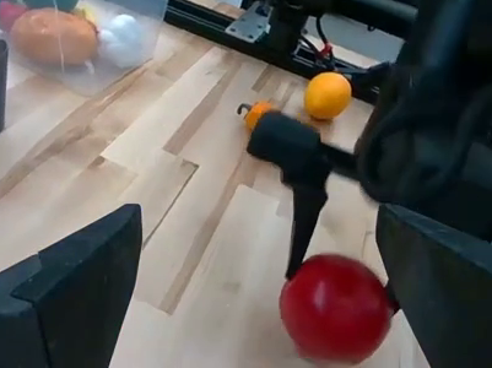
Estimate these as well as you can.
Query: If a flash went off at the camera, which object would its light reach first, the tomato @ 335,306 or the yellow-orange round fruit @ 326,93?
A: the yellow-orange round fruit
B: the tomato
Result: B: the tomato
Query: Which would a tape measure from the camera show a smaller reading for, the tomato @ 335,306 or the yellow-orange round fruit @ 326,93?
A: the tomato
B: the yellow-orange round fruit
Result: A: the tomato
